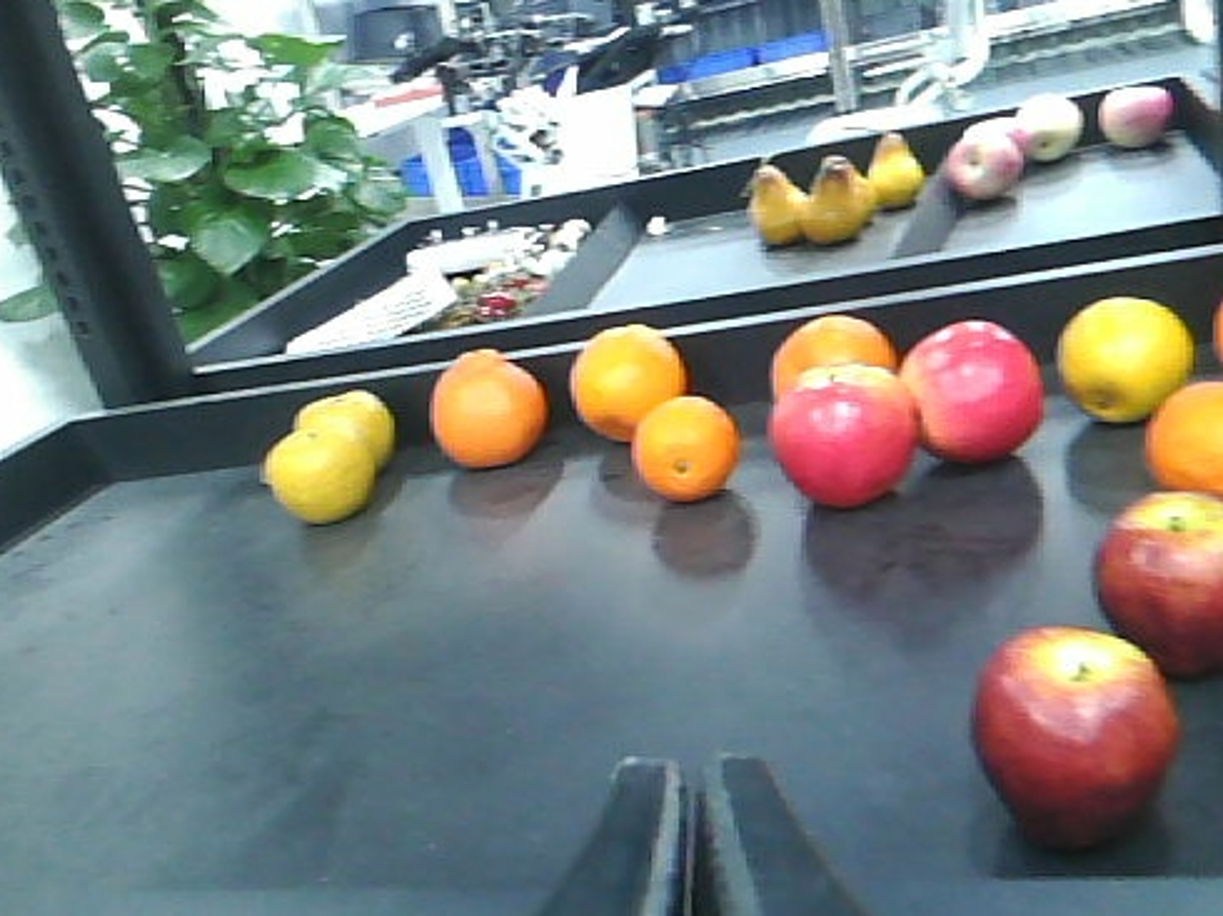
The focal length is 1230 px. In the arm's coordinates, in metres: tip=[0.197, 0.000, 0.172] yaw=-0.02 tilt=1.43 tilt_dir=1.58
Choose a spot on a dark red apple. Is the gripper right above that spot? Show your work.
Dark red apple: at (1071, 720)
Going straight down, the gripper lands: below the image
Gap right in the image ≈ 0.112 m
Gap up in the image ≈ 0.269 m
Image right, in the arm's axes = (cos(yaw), sin(yaw)) = (cos(-0.02), sin(-0.02)) = (1.000, -0.020)
Image up, in the arm's axes = (-sin(yaw), cos(yaw)) = (0.020, 1.000)
Move = gap right × image right + gap up × image up = 0.112 × (1.000, -0.020) + 0.269 × (0.020, 1.000) = (0.117, 0.267) m
New position = tip + move = (0.197, 0.000) + (0.117, 0.267) = (0.314, 0.267) m
Distance to move = √(0.117² + 0.267²) = 0.292 m
Lined up (within 0.02 m)? 0.292 ≥ 0.02, so no
